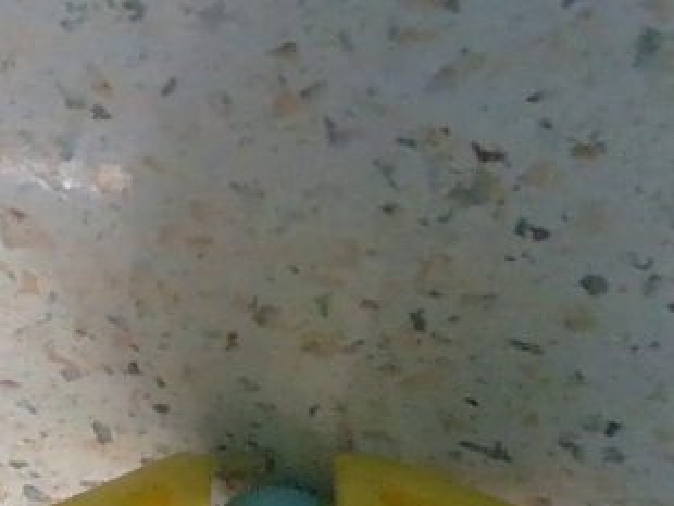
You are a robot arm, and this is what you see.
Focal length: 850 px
(1) From the camera, how far is the spot at <314, 253>?
Solution: 3.1 inches
(2) Find the real distance, not the image one, between the spot at <405, 283> and the spot at <427, 422>.
Solution: 0.7 inches
(3) I want to know how far the spot at <557, 357> is from the camera.
Solution: 3.2 inches
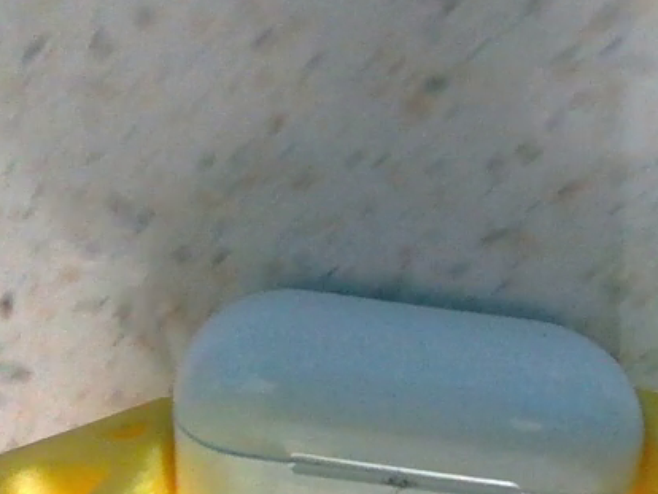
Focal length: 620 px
(4) From the camera, how far is the spot at <129, 204>?
Solution: 3.5 inches
(5) Find the real distance, not the image one, between the spot at <299, 380> and the spot at <64, 165>.
Solution: 1.8 inches
(6) I want to know how far the spot at <232, 250> is from the camera.
Solution: 3.5 inches
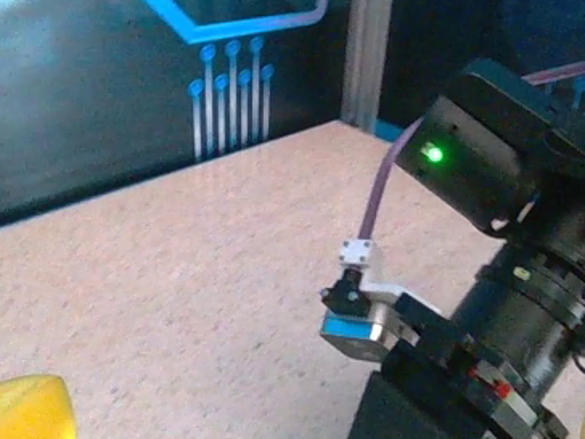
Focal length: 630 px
(7) From the camera, how far is the spot at <31, 21>?
Solution: 22.8 inches
(8) Find the real distance, not the image one, between the spot at <39, 370> and the spot at <442, 106>.
Solution: 13.2 inches
(9) I want to know how far the spot at <470, 160> is from the camera.
Solution: 11.6 inches
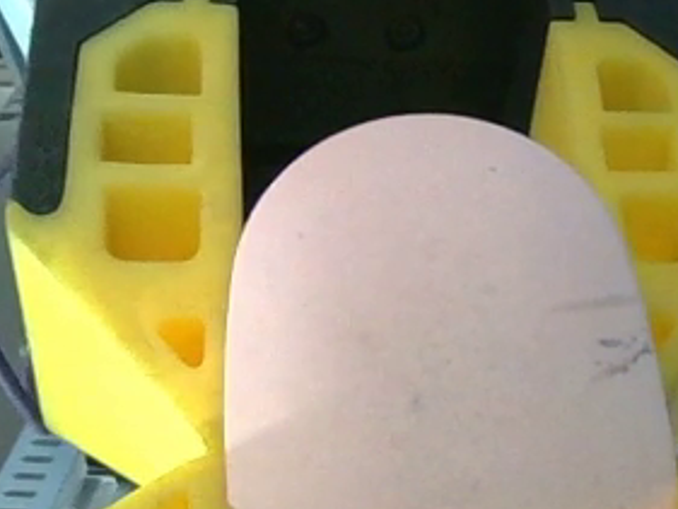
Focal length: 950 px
(10) From the camera, how far is the spot at <235, 495>?
Solution: 3.3 inches
(11) Find the real distance, not the image one, between the spot at <488, 254> and the spot at <259, 223>.
Solution: 0.9 inches
(12) I want to know how far the spot at <259, 223> is from the camera.
Solution: 3.7 inches
